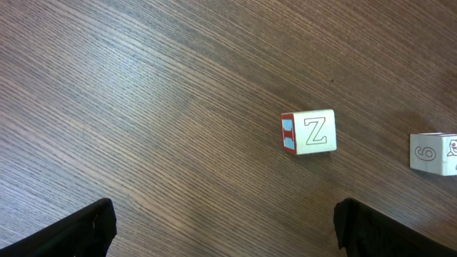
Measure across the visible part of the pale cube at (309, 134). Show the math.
True size ≈ 2.9 cm
Edges: (307, 111), (311, 153)
Size in the image = sqrt((311 - 307)^2 + (153 - 111)^2) = 42 px
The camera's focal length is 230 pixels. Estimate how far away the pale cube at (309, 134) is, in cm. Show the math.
Depth = focal length * true size / size in the image = 230 * 2.9 / 42 = 15.9 cm
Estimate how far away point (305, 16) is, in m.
0.192
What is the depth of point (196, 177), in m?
0.188
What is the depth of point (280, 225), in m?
0.196
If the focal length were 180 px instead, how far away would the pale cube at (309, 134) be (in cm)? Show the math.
Depth = focal length * true size / size in the image = 180 * 2.9 / 42 = 12.4 cm
